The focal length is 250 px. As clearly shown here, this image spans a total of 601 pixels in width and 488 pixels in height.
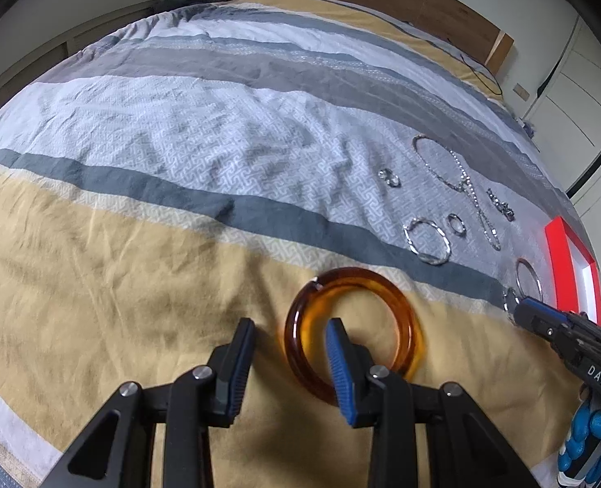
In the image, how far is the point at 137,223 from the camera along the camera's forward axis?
132 millimetres

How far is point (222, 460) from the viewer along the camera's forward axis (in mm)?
80

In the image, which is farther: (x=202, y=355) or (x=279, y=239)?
(x=279, y=239)

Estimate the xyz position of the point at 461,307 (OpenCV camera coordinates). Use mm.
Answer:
(115, 43, 148)

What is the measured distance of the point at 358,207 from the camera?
172mm

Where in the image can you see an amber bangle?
(353, 332)

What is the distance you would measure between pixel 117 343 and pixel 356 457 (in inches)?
5.34

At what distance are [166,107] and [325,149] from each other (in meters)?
0.17

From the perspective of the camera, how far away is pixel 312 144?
0.20m

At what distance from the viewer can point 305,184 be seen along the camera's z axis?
173mm

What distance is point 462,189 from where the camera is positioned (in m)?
0.23

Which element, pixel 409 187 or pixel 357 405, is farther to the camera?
pixel 409 187

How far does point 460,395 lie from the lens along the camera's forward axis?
0.197 ft

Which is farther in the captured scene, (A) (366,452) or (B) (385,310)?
(B) (385,310)

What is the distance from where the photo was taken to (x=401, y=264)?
15.6 cm

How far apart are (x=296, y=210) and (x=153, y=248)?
3.56 inches

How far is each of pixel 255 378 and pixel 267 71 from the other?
350mm

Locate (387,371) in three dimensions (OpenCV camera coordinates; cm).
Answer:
(3.1, 4.4, 7.5)
